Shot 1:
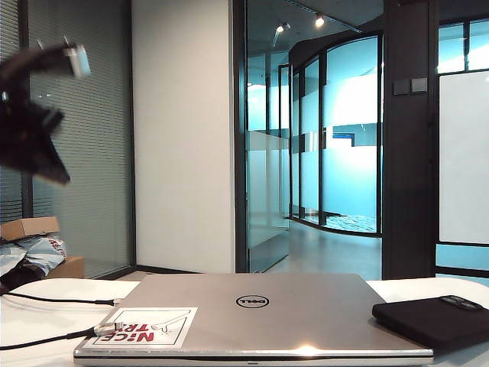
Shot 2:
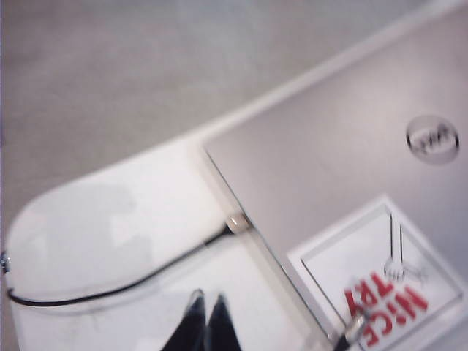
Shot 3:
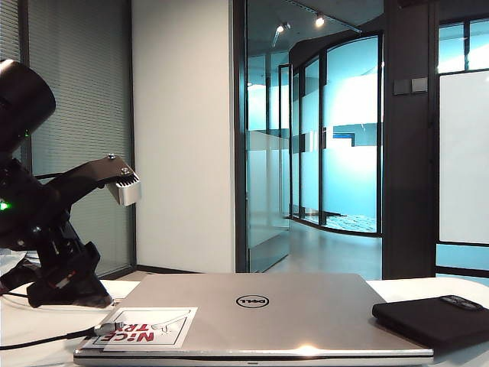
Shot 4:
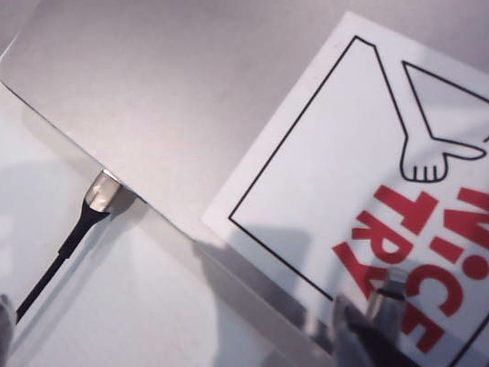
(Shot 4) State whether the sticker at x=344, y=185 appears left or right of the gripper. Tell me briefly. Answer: The sticker at x=344, y=185? right.
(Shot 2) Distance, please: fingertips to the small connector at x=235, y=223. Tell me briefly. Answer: Estimated at 7.0 in.
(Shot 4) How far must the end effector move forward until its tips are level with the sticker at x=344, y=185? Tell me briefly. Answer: 1.9 in in the pointing direction.
